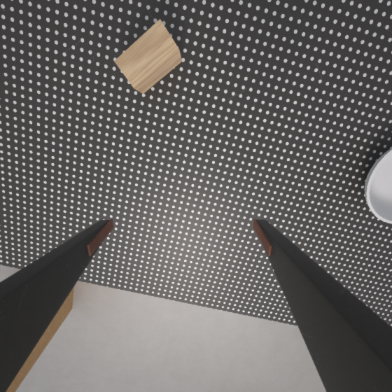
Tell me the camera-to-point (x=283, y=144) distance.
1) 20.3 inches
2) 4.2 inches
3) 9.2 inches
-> 3) 9.2 inches
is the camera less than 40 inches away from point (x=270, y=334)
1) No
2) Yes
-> 1) No
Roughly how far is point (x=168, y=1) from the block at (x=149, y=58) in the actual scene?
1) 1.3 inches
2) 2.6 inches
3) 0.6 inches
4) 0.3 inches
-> 2) 2.6 inches
